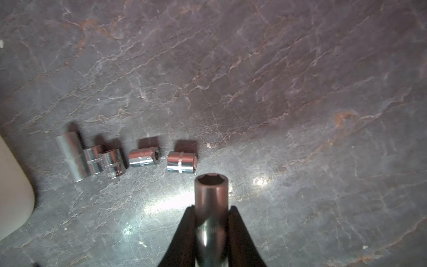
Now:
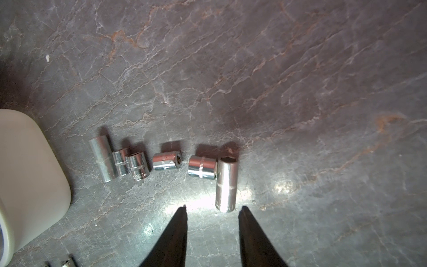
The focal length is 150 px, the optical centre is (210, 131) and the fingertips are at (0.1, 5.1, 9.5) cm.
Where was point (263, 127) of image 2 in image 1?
[239, 122]
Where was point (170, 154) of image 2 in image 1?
[147, 150]
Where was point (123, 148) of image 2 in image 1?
[96, 145]
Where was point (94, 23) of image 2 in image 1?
[60, 8]
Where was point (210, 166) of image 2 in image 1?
[189, 160]
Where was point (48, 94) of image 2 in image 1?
[3, 85]
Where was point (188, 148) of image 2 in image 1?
[166, 144]
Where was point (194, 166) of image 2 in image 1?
[173, 161]
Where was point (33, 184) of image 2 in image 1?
out of view
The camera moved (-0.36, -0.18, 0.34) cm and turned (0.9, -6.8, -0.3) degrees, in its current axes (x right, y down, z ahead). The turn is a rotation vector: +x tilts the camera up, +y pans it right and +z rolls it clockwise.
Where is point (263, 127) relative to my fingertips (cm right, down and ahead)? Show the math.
Match in image 1: (239, 122)
Lens distortion: small
Without the rotation = (239, 122) rotated by (-0.9, 6.8, 0.3) degrees = (258, 124)
Parallax in x = 258 - 263 = -5 px, too small to triangulate
Depth by eye ≈ 14.1 cm
Right of the camera = (x - centre x) · depth / focal length = (263 - 210) · 14.1 / 150 = 5.0 cm
Down from the camera = (y - centre y) · depth / focal length = (127 - 131) · 14.1 / 150 = -0.4 cm
Offset = (right, down, depth) - fingertips = (5.0, -0.4, 14.1) - (0.1, 5.1, 9.5) = (4.9, -5.5, 4.6) cm
Would closing now pinch that exact spot? no
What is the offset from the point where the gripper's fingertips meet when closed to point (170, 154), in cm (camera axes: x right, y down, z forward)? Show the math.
Match in image 1: (147, 150)
Lens distortion: small
Without the rotation = (147, 150) rotated by (-0.9, 6.8, 0.3) degrees = (167, 151)
Parallax in x = 167 - 170 = -3 px, too small to triangulate
Depth by eye ≈ 14.9 cm
Right of the camera ≈ -4.0 cm
Down from the camera ≈ 2.1 cm
Offset = (right, down, depth) - fingertips = (-4.0, 2.1, 14.9) - (0.1, 5.1, 9.5) = (-4.1, -3.0, 5.4) cm
Would closing now pinch that exact spot? no
